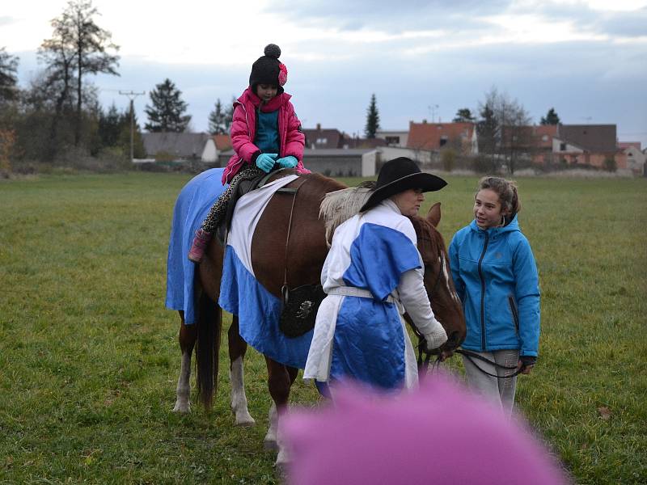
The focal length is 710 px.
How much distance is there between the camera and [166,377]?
20.6 ft

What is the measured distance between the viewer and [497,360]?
13.4 ft

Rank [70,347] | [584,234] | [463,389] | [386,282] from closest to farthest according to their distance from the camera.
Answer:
[463,389]
[386,282]
[70,347]
[584,234]

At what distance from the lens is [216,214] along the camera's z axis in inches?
189

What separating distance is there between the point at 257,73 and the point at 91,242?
428 inches

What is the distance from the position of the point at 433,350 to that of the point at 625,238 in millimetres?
13641

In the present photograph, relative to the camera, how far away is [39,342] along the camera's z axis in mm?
7145

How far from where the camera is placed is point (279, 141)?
196 inches

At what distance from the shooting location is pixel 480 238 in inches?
163

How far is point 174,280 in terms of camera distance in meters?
5.79

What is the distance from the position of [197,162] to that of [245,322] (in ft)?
216

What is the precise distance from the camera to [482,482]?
6.43 ft

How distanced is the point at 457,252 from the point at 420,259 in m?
1.08

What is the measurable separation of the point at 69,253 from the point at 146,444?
8983 mm

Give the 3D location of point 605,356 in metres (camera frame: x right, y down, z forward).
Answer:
(2.65, 1.08, 6.72)

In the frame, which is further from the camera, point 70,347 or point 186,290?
point 70,347

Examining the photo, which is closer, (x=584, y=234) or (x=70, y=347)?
(x=70, y=347)

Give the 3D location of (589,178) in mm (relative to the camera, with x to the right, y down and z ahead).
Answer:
(20203, -4889, 54312)

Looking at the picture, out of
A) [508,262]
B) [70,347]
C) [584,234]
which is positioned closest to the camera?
[508,262]

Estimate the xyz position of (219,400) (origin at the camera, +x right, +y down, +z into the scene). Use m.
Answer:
(-0.84, 1.28, 5.79)

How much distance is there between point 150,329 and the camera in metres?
7.83

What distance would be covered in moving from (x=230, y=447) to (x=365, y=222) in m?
2.33
